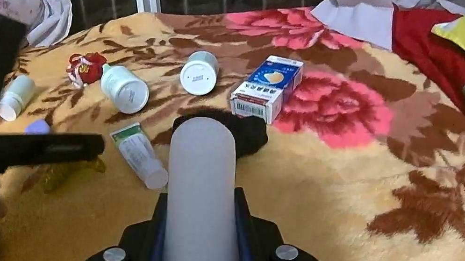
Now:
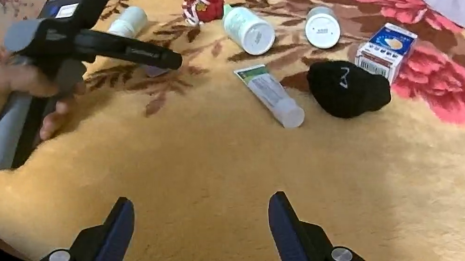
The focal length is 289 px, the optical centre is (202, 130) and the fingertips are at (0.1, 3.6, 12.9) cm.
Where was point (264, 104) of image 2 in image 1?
[131, 167]
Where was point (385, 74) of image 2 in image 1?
[262, 113]
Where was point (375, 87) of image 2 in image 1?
[244, 132]
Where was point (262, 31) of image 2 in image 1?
[134, 88]
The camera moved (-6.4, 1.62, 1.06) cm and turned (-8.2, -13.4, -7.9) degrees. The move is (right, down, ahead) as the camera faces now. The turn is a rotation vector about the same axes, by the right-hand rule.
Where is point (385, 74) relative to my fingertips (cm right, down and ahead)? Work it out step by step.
In image 1: (262, 113)
Lens distortion: too large to triangulate
Depth by eye: about 26.9 cm
Right of the camera: about 20.4 cm
Down from the camera: about -6.3 cm
From the fingertips = (right, down, depth) - fingertips = (20.4, -6.3, 26.9) - (0.1, 3.6, 12.9) = (20.3, -9.9, 14.0) cm
Between the fingers? no
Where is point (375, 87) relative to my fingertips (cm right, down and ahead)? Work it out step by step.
In image 1: (244, 132)
Lens distortion: too large to triangulate
Depth by eye: about 24.0 cm
Right of the camera: about 16.7 cm
Down from the camera: about -4.2 cm
From the fingertips = (right, down, depth) - fingertips = (16.7, -4.2, 24.0) - (0.1, 3.6, 12.9) = (16.6, -7.8, 11.1) cm
Between the fingers? no
